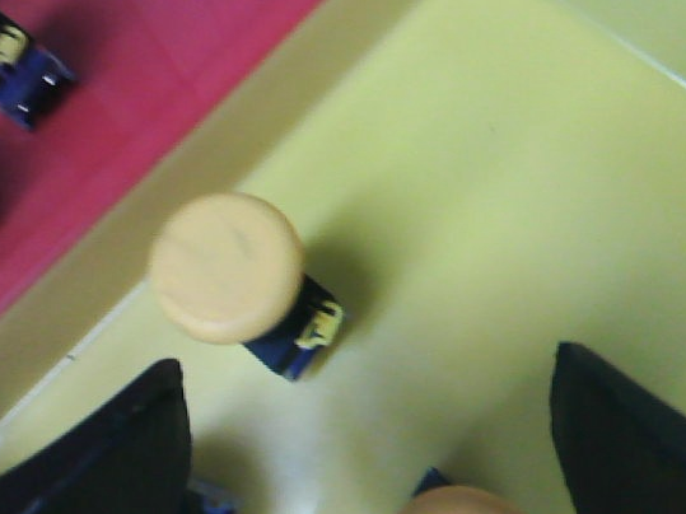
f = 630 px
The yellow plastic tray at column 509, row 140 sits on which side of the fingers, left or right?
right
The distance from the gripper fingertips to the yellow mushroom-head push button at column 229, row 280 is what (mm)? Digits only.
53
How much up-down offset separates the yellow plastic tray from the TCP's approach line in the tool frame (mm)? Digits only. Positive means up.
19
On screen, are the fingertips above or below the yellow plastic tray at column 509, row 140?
below
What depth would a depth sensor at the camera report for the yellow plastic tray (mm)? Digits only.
235
